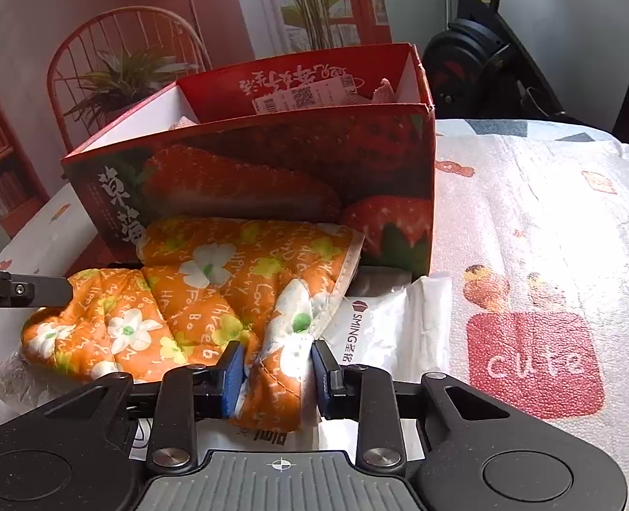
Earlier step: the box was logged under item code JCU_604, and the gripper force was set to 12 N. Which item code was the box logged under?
The box was logged under item code JCU_604.
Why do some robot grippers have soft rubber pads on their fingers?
Soft pads add grip and help avoid damaging the things being held.
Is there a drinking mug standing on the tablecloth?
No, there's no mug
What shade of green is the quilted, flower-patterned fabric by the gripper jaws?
Orange
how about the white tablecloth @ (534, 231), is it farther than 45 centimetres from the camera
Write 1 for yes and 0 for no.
0
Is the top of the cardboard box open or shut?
Open
